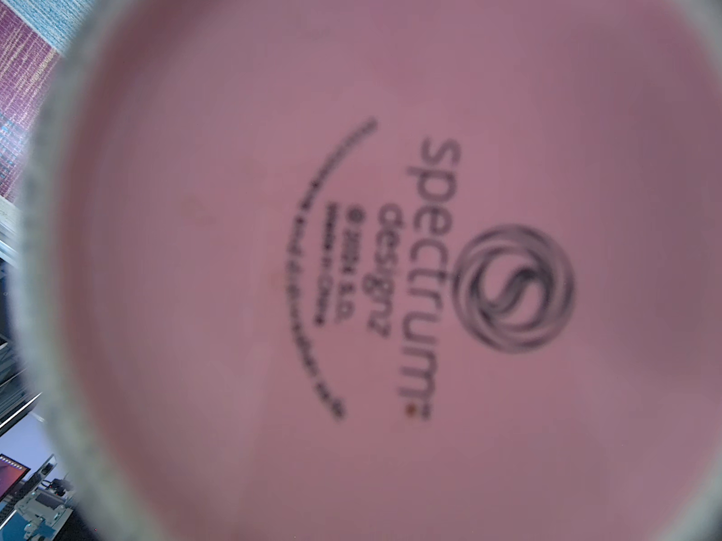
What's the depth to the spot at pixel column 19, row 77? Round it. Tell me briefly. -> The spot at pixel column 19, row 77 appears at a camera distance of 0.53m.
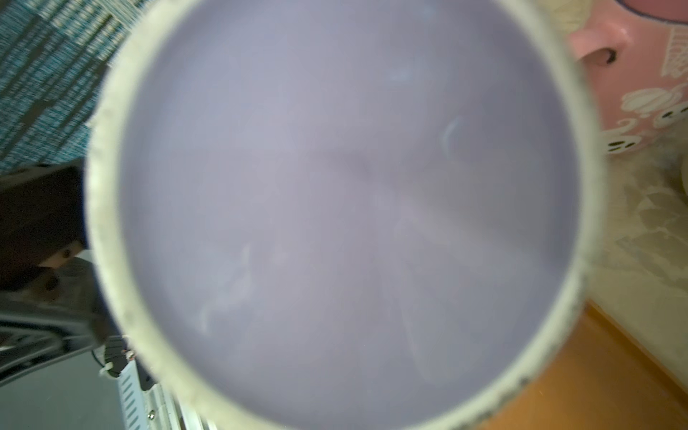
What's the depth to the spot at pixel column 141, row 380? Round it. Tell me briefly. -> The spot at pixel column 141, row 380 appears at a camera distance of 0.33m.
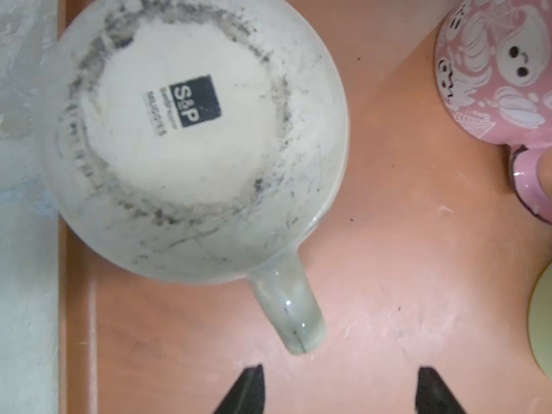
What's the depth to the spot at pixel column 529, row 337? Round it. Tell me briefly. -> The spot at pixel column 529, row 337 appears at a camera distance of 0.19m.
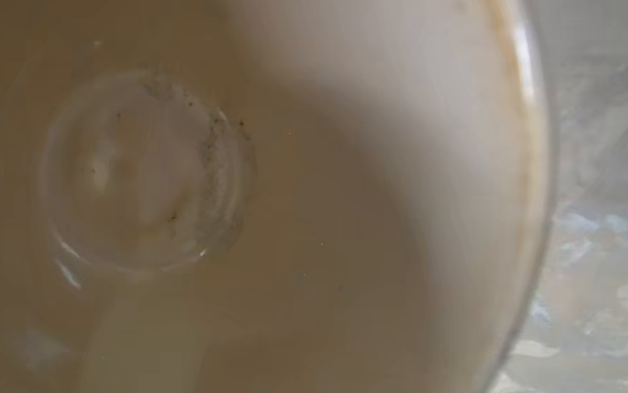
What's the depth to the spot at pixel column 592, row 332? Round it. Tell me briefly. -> The spot at pixel column 592, row 332 appears at a camera distance of 0.20m.
